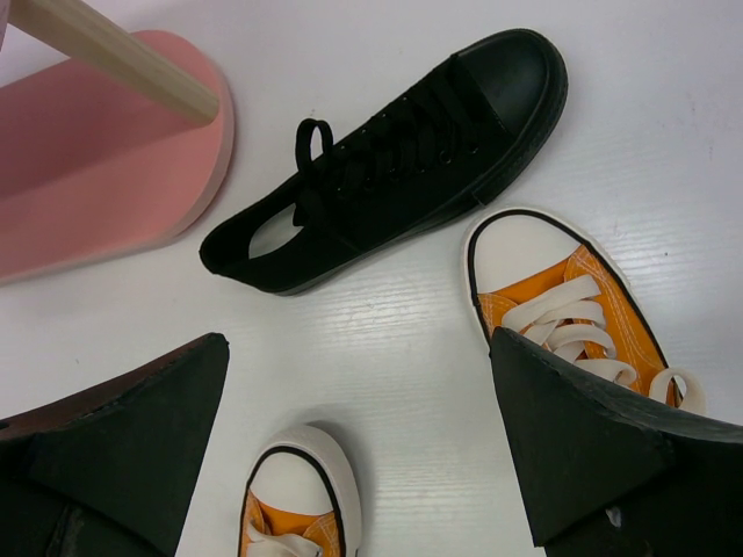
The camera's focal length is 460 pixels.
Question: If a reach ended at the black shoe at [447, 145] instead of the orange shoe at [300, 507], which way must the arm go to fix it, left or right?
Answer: left

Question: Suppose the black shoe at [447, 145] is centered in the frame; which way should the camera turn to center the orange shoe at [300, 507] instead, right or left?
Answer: left

